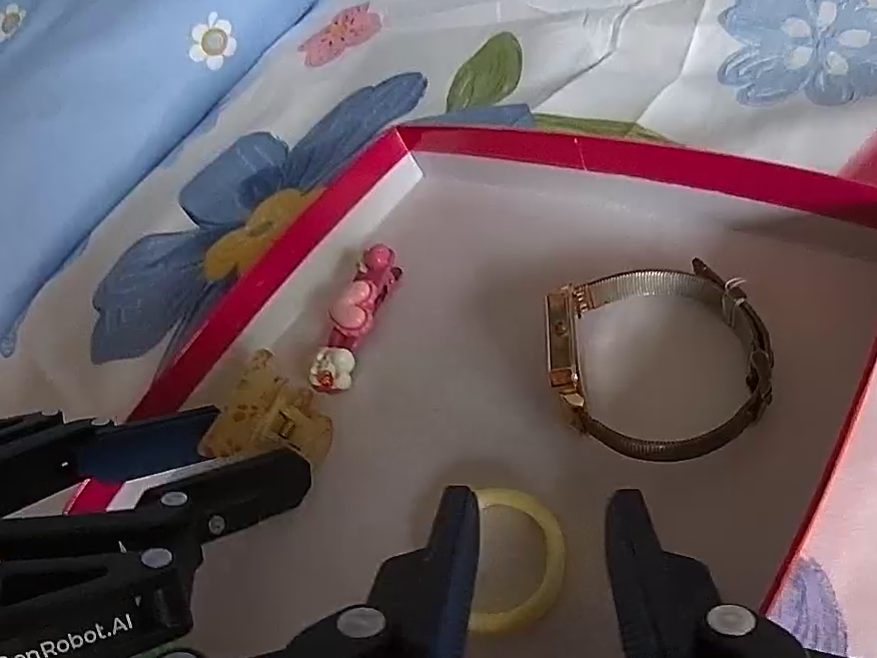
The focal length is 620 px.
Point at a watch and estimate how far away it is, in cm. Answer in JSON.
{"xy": [660, 361], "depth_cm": 16.7}
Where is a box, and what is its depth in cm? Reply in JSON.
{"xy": [819, 335], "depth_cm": 14.9}
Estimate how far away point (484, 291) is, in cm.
21.0
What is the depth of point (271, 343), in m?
0.235
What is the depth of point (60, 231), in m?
0.397
